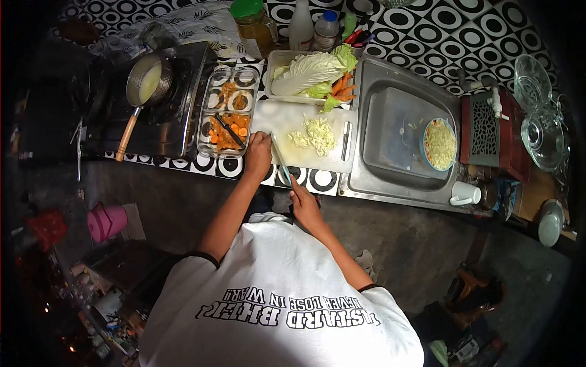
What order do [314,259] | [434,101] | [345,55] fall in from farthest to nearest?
[434,101] > [345,55] > [314,259]

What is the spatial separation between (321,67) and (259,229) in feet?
1.328

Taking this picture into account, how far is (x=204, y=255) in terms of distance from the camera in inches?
13.06

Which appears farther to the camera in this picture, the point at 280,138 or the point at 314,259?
the point at 280,138

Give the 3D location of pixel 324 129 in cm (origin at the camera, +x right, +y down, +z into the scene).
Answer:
(9.0, -16.3, 53.9)

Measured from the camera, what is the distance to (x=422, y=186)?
25.81 inches

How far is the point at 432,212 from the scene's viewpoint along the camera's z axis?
1.447 metres

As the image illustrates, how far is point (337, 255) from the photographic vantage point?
44.7 cm

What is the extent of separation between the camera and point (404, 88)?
540 mm

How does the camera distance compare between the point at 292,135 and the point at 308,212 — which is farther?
the point at 292,135

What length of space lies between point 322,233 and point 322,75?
0.393 meters

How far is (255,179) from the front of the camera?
480mm

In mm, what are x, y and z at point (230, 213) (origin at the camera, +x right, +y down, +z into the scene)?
(-150, 69, 427)

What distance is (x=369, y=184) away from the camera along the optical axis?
58.9 cm

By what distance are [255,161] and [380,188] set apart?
0.414 meters

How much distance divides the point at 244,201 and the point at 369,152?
1.470 feet

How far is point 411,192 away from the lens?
0.587 meters

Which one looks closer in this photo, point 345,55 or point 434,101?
point 345,55

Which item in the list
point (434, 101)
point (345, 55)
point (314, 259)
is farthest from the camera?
point (434, 101)

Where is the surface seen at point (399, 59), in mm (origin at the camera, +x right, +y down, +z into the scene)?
(376, -442, 479)

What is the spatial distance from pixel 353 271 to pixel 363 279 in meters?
0.035

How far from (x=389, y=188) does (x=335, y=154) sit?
9.08 inches

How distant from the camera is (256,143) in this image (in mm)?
487
